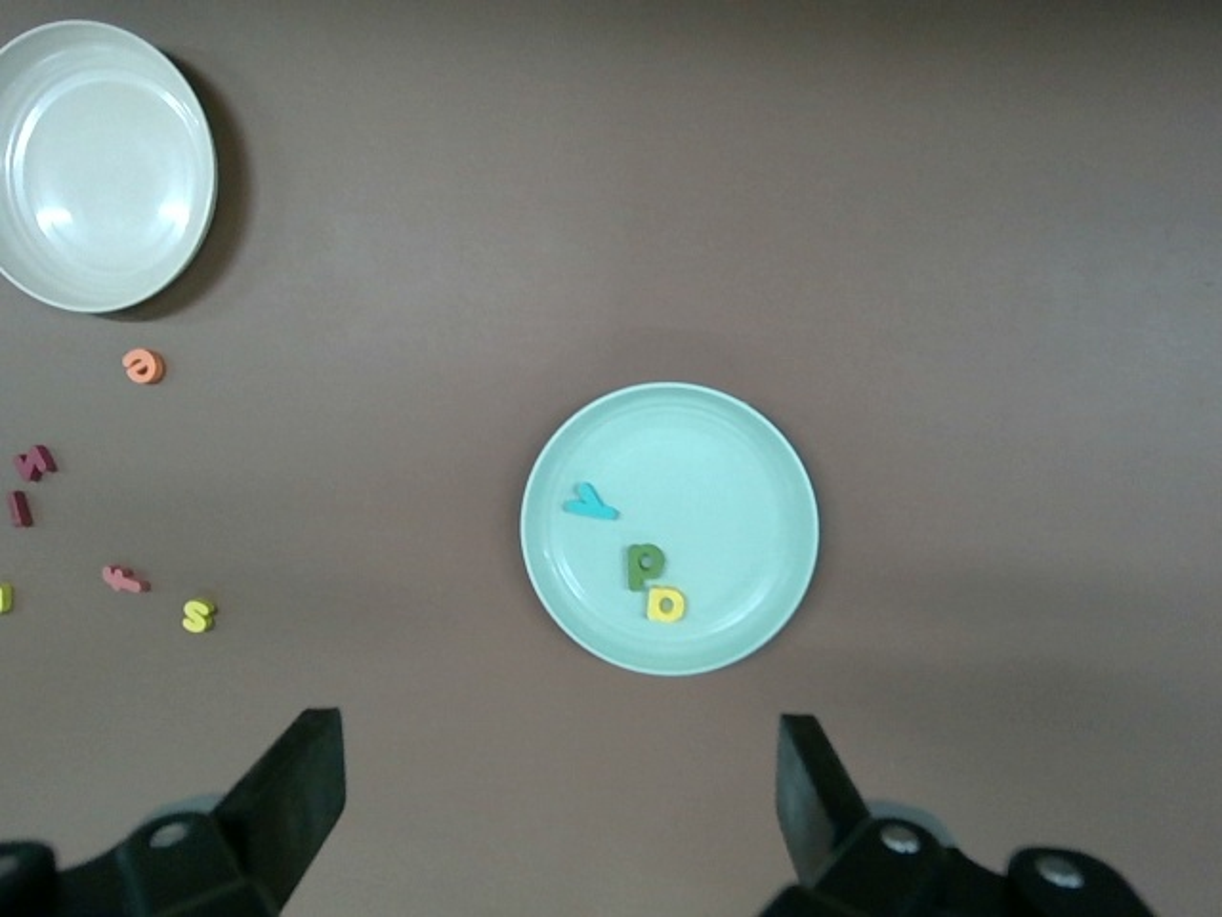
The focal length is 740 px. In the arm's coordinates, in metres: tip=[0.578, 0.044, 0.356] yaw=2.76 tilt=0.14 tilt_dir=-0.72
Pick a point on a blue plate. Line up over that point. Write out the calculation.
Blue plate: at (673, 514)
Spot straight below the gripper: (660, 510)
Offset right in the image ~ 0.009 m
Offset up in the image ~ -0.003 m
Image right, in the arm's axes = (cos(yaw), sin(yaw)) = (cos(2.76), sin(2.76)) = (-0.928, 0.372)
Image up, in the arm's axes = (-sin(yaw), cos(yaw)) = (-0.372, -0.928)
Move = offset right * image right + offset up * image up = 0.009 * (-0.928, 0.372) + (-0.003) * (-0.372, -0.928) = (-0.007, 0.006) m
Target = tip + move = (0.578, 0.044) + (-0.007, 0.006) = (0.571, 0.050) m
Distance to move = sqrt((-0.007)**2 + 0.006**2) = 0.009 m
Already lined up (within 0.02 m)? 0.009 < 0.02, so yes
